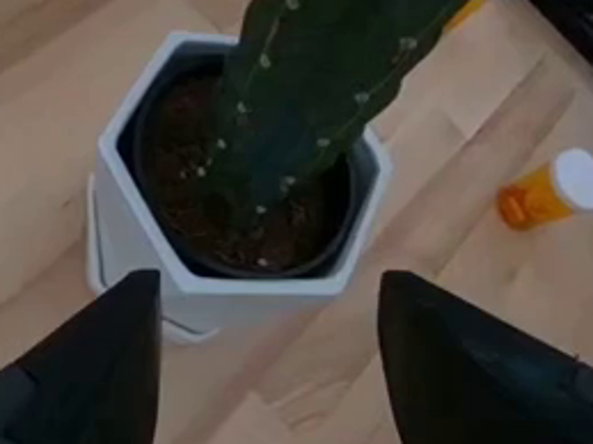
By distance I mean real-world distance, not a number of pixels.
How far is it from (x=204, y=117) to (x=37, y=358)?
0.287 m

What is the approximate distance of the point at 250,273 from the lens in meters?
0.335

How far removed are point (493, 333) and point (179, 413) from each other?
1.237 feet

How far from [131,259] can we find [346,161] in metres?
0.116

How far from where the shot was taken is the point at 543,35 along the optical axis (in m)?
0.675

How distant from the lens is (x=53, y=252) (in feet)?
1.416

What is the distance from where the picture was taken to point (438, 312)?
0.300ft

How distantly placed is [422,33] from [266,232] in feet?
0.484

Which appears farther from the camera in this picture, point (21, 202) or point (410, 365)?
point (21, 202)

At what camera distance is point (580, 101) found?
2.196 ft

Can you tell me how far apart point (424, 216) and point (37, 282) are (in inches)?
11.12

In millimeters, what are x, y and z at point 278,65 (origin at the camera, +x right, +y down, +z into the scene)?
(-7, -53, 251)

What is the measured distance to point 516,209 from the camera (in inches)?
22.75

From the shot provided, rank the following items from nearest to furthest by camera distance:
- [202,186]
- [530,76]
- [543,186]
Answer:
[202,186], [543,186], [530,76]

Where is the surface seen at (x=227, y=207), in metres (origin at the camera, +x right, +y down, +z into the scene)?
(-0.032, -0.007, 0.335)

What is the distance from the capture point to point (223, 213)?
33.8 cm

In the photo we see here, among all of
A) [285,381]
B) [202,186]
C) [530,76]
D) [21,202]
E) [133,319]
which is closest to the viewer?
[133,319]

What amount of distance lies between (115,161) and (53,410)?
265mm

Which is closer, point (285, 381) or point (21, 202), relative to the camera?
point (21, 202)

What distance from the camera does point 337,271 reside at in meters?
0.348

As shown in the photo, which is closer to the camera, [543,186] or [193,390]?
[193,390]

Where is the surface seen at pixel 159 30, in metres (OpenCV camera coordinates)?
(-0.097, -0.134, 0.506)

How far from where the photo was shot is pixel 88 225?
44.4 centimetres
